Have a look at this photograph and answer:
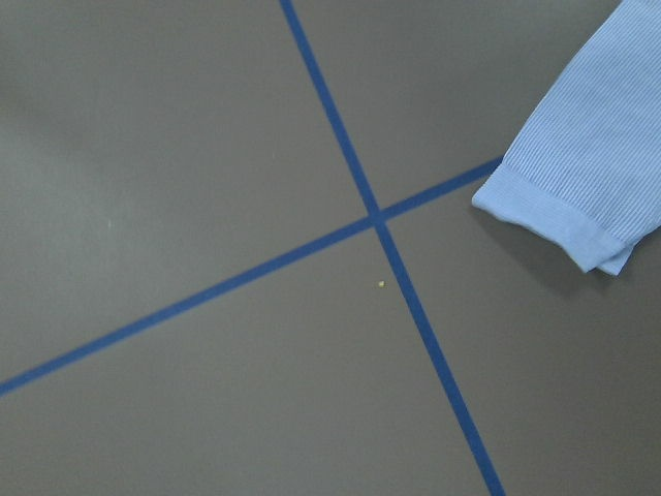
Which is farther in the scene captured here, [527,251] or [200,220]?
[200,220]

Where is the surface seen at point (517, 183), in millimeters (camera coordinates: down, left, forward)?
(-52, -144, 371)

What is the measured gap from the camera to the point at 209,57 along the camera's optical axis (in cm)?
43.9

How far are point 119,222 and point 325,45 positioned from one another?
0.789 ft

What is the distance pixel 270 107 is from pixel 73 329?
25.8cm

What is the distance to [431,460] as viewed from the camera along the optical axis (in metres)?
0.356

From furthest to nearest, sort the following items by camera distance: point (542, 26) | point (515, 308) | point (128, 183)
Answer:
1. point (128, 183)
2. point (542, 26)
3. point (515, 308)

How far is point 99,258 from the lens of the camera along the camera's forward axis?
425 millimetres

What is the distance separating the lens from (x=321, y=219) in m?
0.398

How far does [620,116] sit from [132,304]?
42.4 cm

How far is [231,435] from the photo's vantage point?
15.07 inches

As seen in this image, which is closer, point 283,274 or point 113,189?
point 283,274

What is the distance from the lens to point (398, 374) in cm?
37.0

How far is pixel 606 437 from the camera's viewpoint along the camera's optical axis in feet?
1.117

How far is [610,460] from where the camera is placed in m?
0.338

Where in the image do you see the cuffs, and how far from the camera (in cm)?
[562, 222], 36.0 cm

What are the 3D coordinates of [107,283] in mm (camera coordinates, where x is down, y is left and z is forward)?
(29, 195, 420)

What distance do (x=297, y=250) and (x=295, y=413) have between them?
0.130 metres
